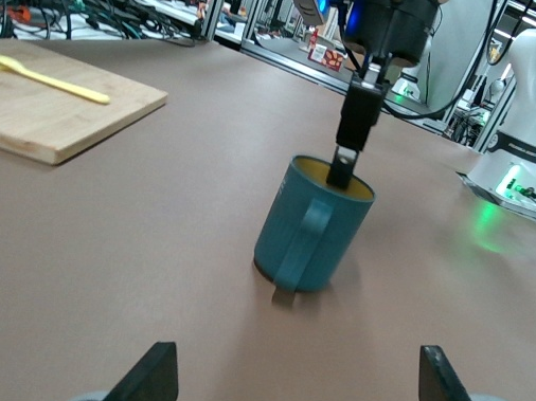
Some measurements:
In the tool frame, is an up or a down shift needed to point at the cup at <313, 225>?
Up.
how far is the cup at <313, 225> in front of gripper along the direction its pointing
15.0 cm.
